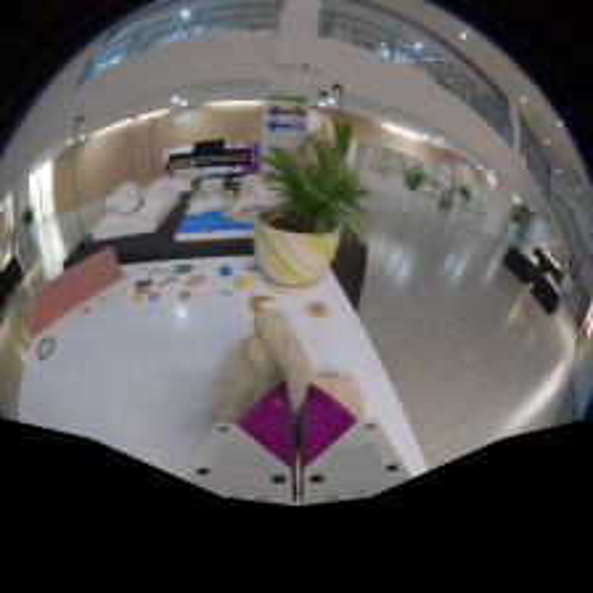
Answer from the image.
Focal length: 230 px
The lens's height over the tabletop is 12.3 inches.
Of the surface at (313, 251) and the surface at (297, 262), the surface at (297, 262) is lower.
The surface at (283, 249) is 4.5 inches above the tabletop.
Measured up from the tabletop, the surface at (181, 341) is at 0.0 inches.
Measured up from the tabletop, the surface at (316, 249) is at 4.7 inches.
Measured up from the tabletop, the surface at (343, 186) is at 9.2 inches.
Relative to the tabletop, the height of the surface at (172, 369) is 0.0 inches.
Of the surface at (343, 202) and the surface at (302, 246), the surface at (302, 246) is lower.
